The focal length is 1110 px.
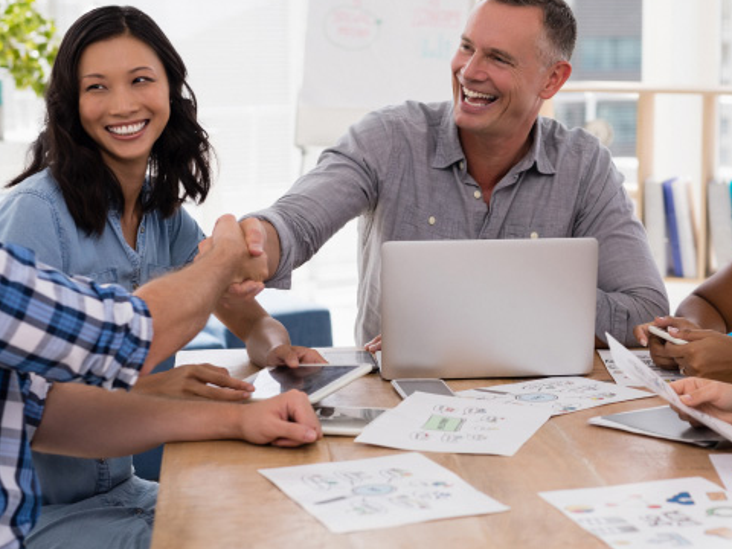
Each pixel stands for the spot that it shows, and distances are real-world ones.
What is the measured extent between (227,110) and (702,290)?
2.75 m

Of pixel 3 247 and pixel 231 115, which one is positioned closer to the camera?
pixel 3 247

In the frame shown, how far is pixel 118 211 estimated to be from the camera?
2131 millimetres

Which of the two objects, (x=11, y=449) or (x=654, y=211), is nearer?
(x=11, y=449)

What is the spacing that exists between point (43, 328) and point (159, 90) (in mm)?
1055

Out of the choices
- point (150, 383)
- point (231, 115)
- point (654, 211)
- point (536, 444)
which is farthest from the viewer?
point (231, 115)

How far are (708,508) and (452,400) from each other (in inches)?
20.9

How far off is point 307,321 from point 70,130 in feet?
4.21

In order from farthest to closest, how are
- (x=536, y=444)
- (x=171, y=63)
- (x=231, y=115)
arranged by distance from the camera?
1. (x=231, y=115)
2. (x=171, y=63)
3. (x=536, y=444)

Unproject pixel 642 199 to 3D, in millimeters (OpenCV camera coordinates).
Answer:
(979, -267, 3898)

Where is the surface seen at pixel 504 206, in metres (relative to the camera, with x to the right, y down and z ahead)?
(0.29, -0.15, 2.37)

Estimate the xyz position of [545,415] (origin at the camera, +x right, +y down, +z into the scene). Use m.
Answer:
(0.26, 0.21, 1.62)

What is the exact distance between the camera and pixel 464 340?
182cm

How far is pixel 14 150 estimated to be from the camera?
4.13 m

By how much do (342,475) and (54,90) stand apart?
1115 millimetres

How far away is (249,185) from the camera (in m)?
4.76

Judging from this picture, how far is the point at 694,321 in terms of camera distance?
2244mm

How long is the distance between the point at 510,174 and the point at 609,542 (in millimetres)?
1334

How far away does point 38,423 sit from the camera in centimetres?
151

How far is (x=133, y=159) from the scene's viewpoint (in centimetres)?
217

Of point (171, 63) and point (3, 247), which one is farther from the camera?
point (171, 63)

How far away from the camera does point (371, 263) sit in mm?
2505

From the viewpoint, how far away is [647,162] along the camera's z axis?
12.8ft
